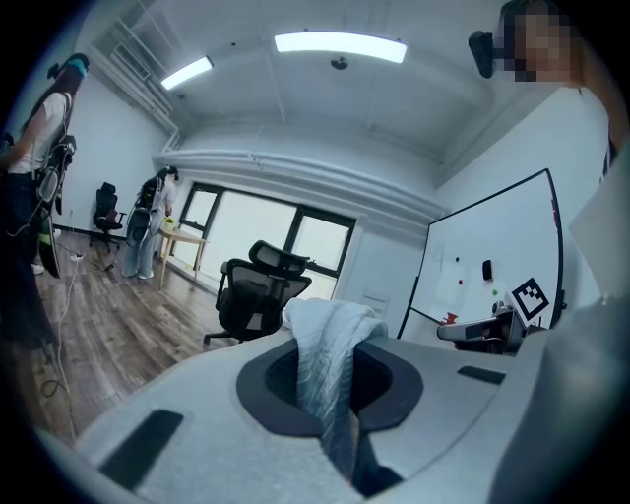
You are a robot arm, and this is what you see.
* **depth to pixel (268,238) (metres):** 2.34
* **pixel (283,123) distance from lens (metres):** 2.06
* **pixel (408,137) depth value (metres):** 1.80
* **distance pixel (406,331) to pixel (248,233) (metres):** 2.76
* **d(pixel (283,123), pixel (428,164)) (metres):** 2.50
